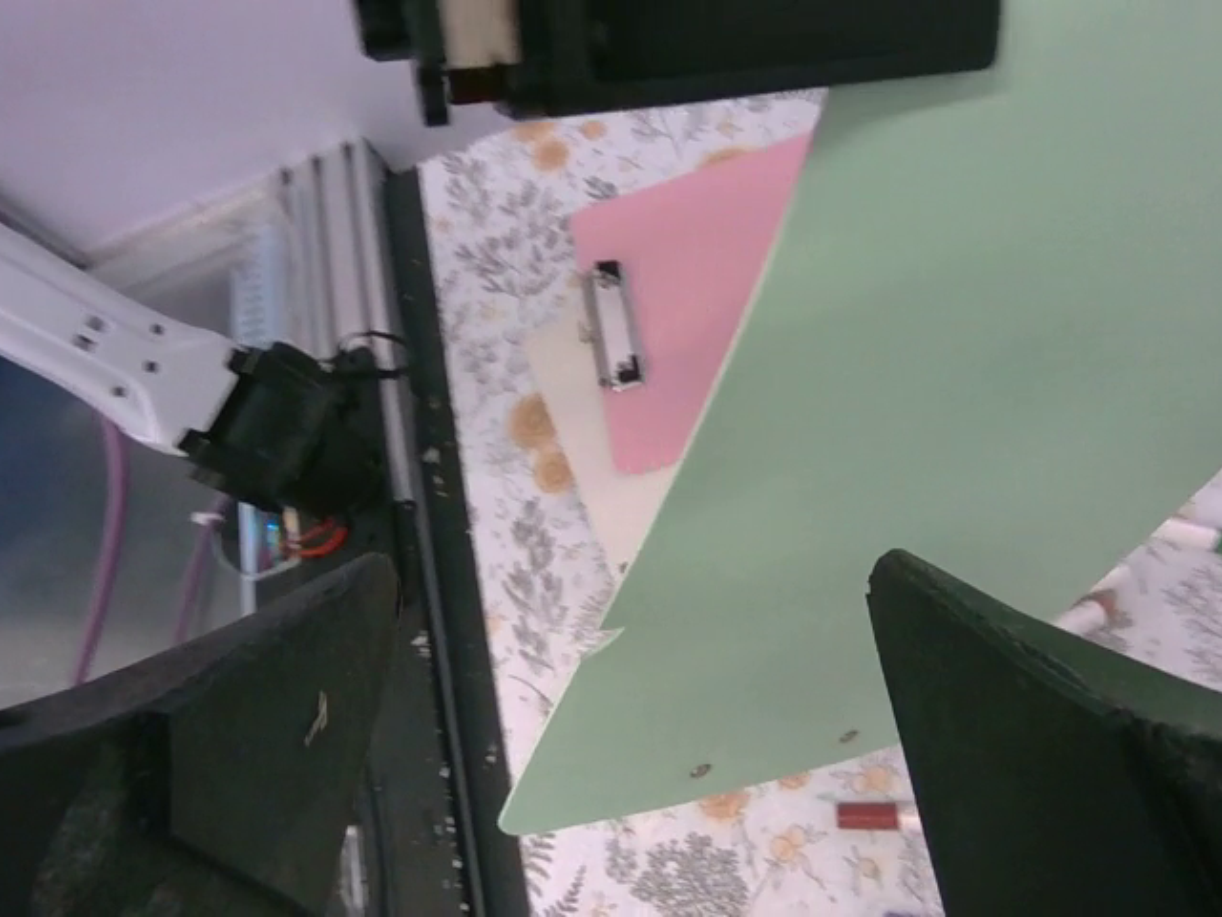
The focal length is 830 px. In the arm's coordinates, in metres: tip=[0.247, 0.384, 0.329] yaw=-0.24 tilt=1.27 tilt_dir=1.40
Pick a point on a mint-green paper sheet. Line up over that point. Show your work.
Mint-green paper sheet: at (1104, 228)
Going straight down, the gripper lands at: (697, 634)
Gap right in the image ≈ 0.096 m
Gap up in the image ≈ 0.070 m
Image right, in the arm's axes = (cos(yaw), sin(yaw)) = (cos(-0.24), sin(-0.24)) = (0.971, -0.238)
Image up, in the arm's axes = (-sin(yaw), cos(yaw)) = (0.238, 0.971)
Move = gap right × image right + gap up × image up = 0.096 × (0.971, -0.238) + 0.070 × (0.238, 0.971) = (0.110, 0.045) m
New position = tip + move = (0.247, 0.384) + (0.110, 0.045) = (0.357, 0.429) m
Length of the move = √(0.110² + 0.045²) = 0.119 m
Lined up already (within 0.02 m)? 0.119 ≥ 0.02, so no
